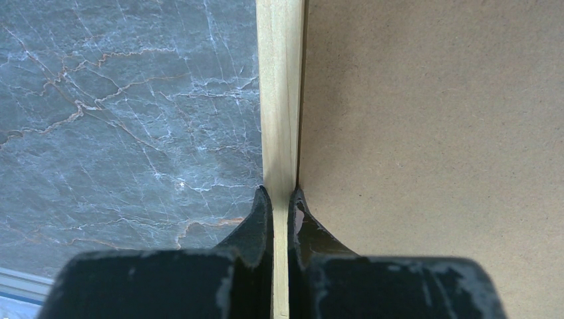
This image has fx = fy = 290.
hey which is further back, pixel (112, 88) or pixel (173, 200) pixel (173, 200)
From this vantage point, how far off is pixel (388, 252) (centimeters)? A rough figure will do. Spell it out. eighteen centimetres
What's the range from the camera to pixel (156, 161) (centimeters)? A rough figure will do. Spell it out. sixteen centimetres
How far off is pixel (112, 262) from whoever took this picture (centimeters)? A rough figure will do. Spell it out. three centimetres
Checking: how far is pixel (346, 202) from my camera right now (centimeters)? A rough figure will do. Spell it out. sixteen centimetres
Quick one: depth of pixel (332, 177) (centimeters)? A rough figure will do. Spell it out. fifteen centimetres
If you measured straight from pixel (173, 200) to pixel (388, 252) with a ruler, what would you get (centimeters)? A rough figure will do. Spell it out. fourteen centimetres
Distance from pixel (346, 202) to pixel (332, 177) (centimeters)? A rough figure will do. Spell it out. two centimetres
